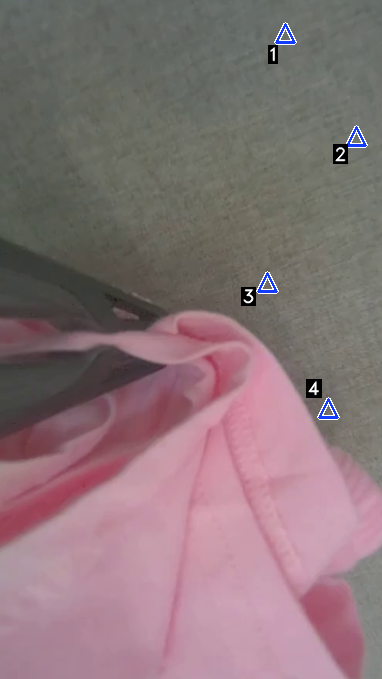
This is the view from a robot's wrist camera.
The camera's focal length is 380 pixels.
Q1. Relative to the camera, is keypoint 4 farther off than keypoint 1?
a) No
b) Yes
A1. b) Yes

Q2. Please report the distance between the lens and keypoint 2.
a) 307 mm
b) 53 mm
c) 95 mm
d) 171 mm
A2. c) 95 mm

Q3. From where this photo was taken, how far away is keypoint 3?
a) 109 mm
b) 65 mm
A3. a) 109 mm

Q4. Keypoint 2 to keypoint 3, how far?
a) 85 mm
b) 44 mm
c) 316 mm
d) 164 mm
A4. b) 44 mm

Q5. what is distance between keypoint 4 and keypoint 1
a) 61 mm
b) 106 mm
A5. b) 106 mm

